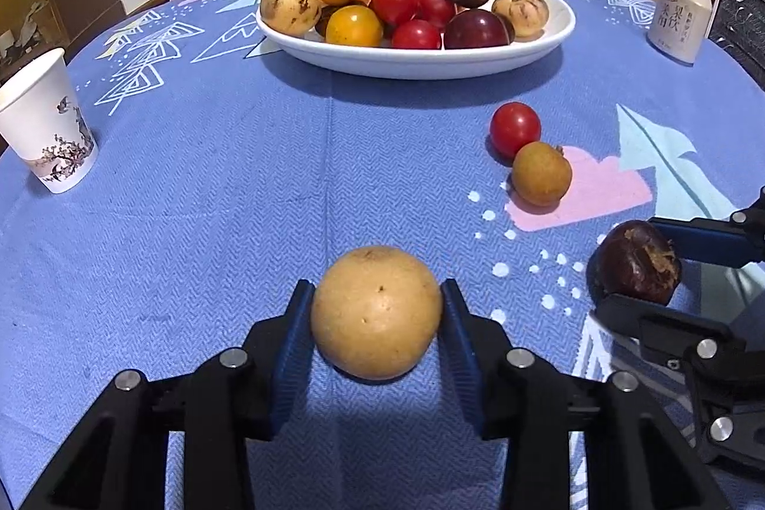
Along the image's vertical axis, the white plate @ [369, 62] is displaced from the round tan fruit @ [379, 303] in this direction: up.
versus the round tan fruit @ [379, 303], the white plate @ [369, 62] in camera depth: farther
